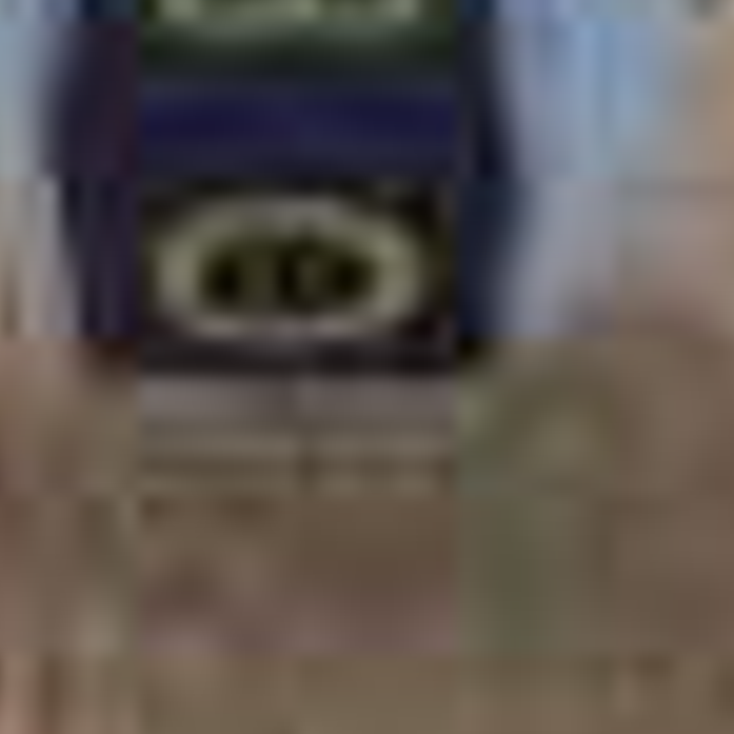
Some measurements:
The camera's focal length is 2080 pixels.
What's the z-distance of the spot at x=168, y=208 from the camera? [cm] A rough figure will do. 17 centimetres
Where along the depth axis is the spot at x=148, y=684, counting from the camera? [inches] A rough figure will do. 8 inches
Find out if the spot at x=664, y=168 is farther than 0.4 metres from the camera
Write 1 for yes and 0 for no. 0
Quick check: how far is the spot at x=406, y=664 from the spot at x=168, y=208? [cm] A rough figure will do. 5 centimetres
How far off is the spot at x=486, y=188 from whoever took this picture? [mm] 172 millimetres
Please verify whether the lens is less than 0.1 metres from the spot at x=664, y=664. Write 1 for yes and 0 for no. 0
